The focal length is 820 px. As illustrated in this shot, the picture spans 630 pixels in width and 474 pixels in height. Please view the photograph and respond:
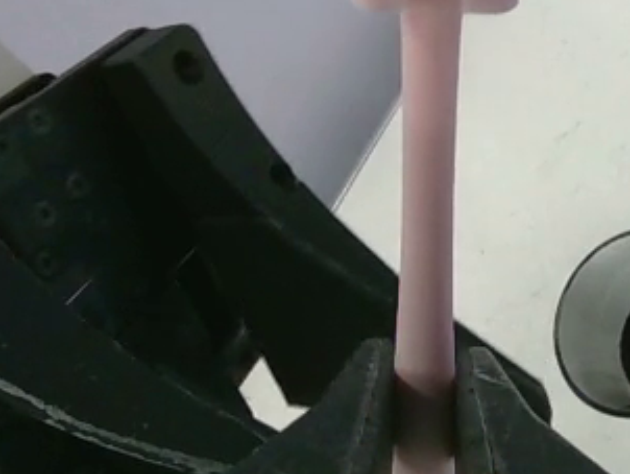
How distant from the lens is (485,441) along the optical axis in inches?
3.71

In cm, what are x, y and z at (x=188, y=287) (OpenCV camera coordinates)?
(-3.0, 1.3, 20.9)

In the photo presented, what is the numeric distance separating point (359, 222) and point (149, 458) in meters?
0.587

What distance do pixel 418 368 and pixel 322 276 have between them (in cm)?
6.5

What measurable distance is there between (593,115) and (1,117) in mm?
465

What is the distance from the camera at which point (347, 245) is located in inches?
7.39

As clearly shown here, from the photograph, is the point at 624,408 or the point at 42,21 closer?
the point at 624,408

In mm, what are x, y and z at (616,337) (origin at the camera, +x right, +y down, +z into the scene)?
(143, 48, 374)

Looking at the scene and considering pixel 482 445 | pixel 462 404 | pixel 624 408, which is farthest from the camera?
pixel 624 408

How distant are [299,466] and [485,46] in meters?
0.620

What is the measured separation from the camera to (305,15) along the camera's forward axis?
0.723 meters

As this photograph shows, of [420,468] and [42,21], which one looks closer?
[420,468]

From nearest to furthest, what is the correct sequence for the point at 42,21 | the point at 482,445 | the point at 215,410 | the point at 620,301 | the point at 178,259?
the point at 482,445, the point at 215,410, the point at 178,259, the point at 620,301, the point at 42,21

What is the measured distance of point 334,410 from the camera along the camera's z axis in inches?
4.25

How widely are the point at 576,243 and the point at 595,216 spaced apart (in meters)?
0.022

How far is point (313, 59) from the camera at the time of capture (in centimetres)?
74.5

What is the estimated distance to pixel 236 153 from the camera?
186mm

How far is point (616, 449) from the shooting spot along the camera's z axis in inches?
18.21

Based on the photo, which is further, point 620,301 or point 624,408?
point 620,301

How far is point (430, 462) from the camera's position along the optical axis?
0.124 meters

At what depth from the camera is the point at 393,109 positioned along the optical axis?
2.650 ft

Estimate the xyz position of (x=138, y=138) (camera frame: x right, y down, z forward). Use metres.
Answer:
(-0.038, -0.021, 0.189)

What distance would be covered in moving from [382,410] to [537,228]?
0.475 m
